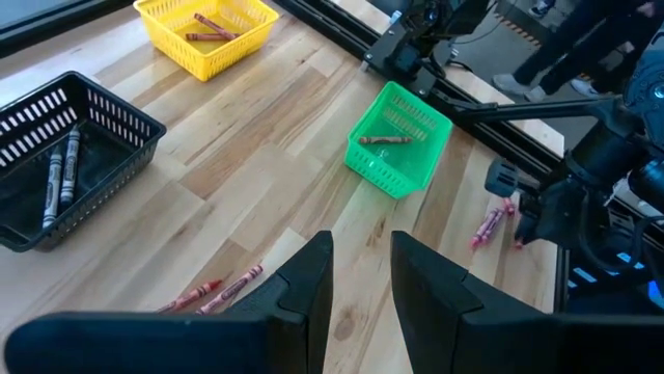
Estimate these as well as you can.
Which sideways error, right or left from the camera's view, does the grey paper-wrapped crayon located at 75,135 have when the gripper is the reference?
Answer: Left
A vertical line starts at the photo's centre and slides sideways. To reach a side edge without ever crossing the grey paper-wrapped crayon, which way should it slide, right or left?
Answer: Right
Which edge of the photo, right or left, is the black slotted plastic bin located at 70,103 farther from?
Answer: Right
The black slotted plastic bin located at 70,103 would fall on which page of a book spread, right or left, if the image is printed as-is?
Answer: Left
